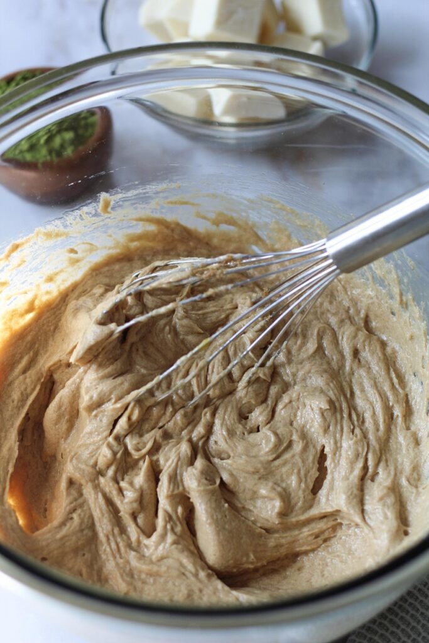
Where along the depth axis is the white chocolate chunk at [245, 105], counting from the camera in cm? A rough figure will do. Around 48 centimeters.
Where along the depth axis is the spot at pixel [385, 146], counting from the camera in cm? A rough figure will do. Around 46 centimeters.
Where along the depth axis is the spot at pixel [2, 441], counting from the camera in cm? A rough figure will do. Around 43 centimeters.
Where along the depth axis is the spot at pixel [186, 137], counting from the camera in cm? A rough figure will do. Around 49 centimeters.
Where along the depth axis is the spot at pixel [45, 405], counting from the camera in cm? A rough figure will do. Around 45 centimeters.
